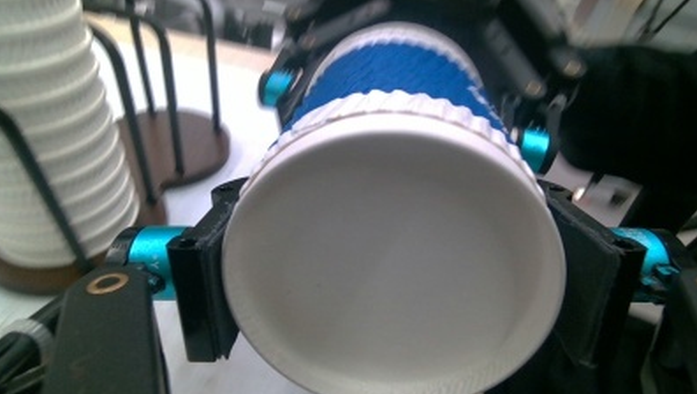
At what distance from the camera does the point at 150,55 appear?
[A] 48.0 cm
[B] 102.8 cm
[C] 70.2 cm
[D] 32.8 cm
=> [A]
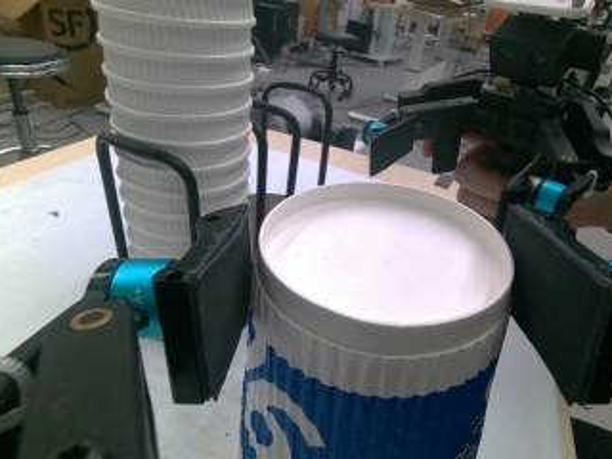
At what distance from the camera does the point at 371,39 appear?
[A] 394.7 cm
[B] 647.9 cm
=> [A]
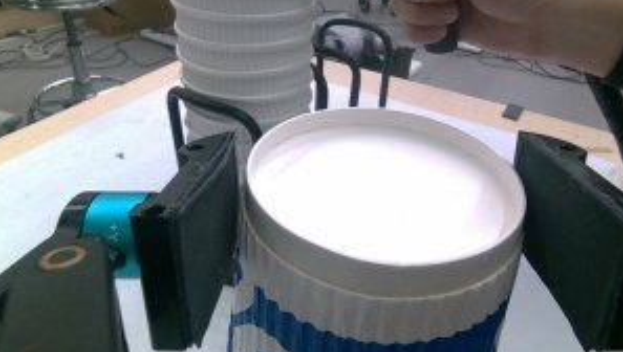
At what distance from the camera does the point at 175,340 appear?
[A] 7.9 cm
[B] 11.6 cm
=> [A]
